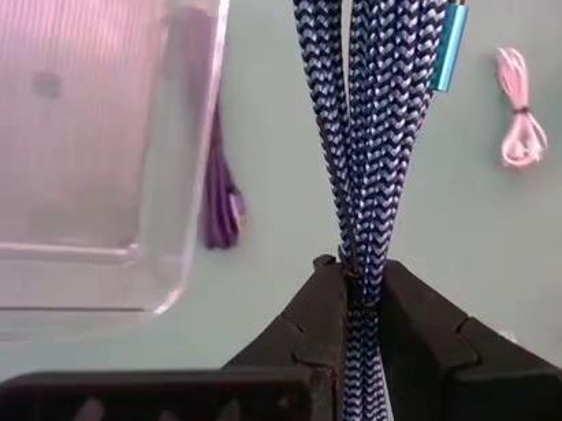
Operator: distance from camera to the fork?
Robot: I can't see the fork here.
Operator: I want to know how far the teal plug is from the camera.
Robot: ~8.5 centimeters.
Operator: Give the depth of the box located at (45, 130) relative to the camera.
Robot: ~28.8 centimeters.
